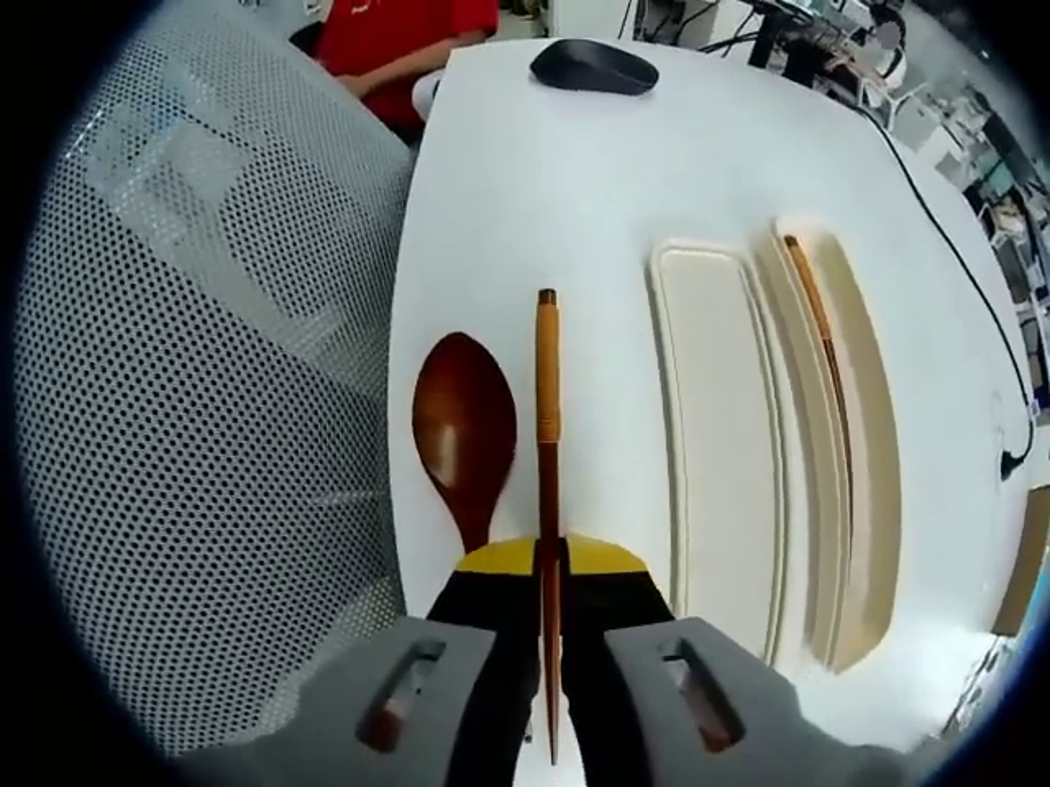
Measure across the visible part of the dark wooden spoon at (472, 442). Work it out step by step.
Actual size ~ 3.8 cm
Edges: (415, 442), (515, 442)
Apparent size = 515 - 415 = 100 px
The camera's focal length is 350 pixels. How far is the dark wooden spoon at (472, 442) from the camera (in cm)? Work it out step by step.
Depth = focal length * actual size / apparent size = 350 * 3.8 / 100 = 13.3 cm
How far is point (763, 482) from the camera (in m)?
0.126
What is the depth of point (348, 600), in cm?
11.7
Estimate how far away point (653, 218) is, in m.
0.160
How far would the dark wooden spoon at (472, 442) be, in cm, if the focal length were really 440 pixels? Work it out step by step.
Depth = focal length * actual size / apparent size = 440 * 3.8 / 100 = 16.7 cm
